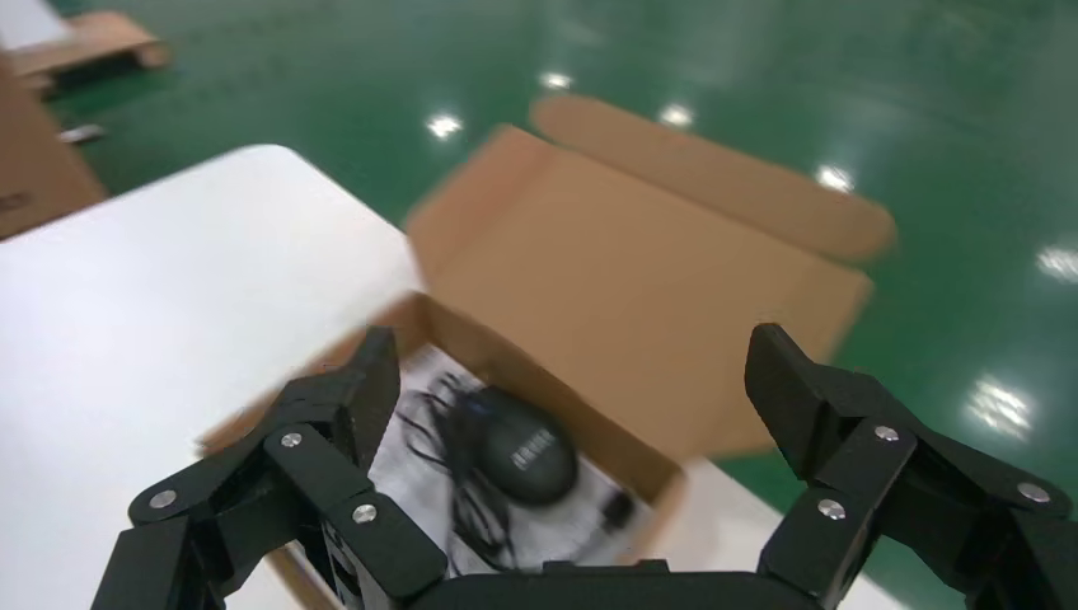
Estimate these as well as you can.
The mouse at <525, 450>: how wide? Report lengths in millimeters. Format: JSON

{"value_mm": 56}

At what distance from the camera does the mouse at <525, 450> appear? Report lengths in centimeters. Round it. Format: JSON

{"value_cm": 33}

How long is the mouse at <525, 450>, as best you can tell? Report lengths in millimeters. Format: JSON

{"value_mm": 85}

